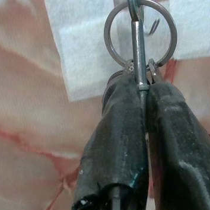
- what depth is the keys located at (137, 32) at
(a) 11.6 cm
(b) 18.6 cm
(c) 29.8 cm
(d) 7.2 cm
- a
- the spot at pixel (124, 115) further from lens than the spot at pixel (16, 177)
(a) No
(b) Yes
- a
- camera to the spot at pixel (195, 37) distance pls
(a) 21.7 cm
(b) 13.6 cm
- b
- Work out how far the spot at pixel (33, 95) is from the camera's viewpoint.
(a) 23.3 cm
(b) 41.5 cm
(c) 13.1 cm
(d) 73.6 cm
- c
- How much distance separates the camera from the spot at pixel (38, 135)?
(a) 6.9 cm
(b) 3.4 cm
(c) 1.7 cm
(d) 14.0 cm
- d
- distance camera the spot at pixel (195, 52)
(a) 14.0 cm
(b) 138.7 cm
(c) 30.1 cm
(d) 64.6 cm
- a
- What distance separates the spot at pixel (167, 95) from the camera?
(a) 14.9 cm
(b) 29.4 cm
(c) 3.8 cm
(d) 7.5 cm
- d
- dist the spot at pixel (167, 95) to the keys located at (137, 32)?
(a) 3.5 cm
(b) 2.4 cm
(c) 5.2 cm
(d) 7.7 cm
- c
